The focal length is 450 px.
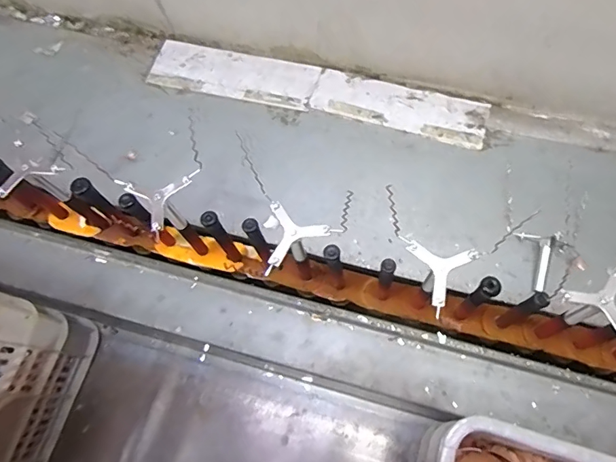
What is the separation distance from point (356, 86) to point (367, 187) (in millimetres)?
192

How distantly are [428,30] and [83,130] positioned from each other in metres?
0.591

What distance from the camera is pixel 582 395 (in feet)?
1.870

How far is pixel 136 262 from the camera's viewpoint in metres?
0.683

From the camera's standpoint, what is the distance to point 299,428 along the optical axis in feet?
2.430

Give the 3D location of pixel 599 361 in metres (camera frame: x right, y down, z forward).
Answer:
(0.379, 0.170, 0.566)

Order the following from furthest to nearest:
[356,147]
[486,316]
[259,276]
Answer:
[356,147], [259,276], [486,316]

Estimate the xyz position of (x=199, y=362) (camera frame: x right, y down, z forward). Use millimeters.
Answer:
(-185, 225, 794)

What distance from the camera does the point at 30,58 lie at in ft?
2.839

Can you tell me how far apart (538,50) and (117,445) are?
89.4 cm

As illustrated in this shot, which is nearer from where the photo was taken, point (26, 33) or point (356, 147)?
point (356, 147)

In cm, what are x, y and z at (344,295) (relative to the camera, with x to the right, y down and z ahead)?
(5.2, 8.9, 62.9)

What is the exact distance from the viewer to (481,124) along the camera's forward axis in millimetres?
737

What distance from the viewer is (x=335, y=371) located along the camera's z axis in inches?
24.16

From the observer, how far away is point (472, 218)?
0.672m

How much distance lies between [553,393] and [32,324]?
712 mm

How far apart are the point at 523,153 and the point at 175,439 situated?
72.1cm

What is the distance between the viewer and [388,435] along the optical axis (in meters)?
0.729

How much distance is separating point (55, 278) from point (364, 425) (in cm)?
52.0

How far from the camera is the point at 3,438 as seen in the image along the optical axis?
2.131 ft

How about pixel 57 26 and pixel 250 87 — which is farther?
pixel 57 26

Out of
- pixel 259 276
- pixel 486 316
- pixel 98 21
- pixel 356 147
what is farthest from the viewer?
pixel 98 21
